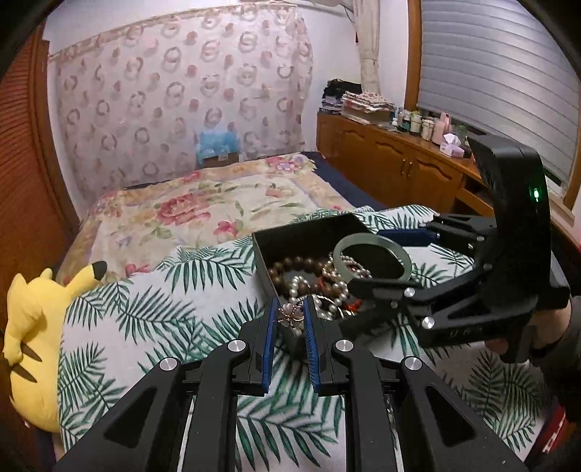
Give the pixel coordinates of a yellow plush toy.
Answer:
(32, 327)

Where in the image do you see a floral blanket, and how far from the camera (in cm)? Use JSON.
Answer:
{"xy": [203, 207], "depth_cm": 94.4}

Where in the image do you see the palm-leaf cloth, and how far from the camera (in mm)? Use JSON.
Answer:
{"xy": [174, 302], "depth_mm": 228}

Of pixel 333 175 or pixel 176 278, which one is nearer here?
pixel 176 278

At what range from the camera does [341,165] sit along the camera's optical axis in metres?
1.93

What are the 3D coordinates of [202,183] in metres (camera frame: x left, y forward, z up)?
(0.478, 1.131, 0.292)

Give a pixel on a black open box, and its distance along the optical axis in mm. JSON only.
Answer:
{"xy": [302, 232], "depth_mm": 260}

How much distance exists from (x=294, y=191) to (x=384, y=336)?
3.007ft

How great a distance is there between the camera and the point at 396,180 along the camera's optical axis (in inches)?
54.90

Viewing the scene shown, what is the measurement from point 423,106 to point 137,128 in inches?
92.74

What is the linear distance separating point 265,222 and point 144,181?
1.51 metres

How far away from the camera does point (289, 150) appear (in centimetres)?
206.4

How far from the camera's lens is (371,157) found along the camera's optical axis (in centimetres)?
155.2

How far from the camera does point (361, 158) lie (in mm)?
1655

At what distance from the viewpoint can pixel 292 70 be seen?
1614 mm

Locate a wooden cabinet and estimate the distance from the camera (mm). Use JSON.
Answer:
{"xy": [393, 160], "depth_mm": 1366}

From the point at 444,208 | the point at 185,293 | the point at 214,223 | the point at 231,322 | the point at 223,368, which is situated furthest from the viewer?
the point at 444,208

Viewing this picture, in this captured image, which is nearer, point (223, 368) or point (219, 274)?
point (223, 368)

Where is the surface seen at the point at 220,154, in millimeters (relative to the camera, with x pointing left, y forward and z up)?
(578, 1706, 677)

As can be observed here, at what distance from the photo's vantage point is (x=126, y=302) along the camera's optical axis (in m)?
0.22

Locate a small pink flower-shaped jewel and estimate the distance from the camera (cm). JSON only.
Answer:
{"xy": [290, 313], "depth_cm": 13.0}

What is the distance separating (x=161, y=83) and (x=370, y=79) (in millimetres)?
1775

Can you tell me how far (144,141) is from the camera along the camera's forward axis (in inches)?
57.64
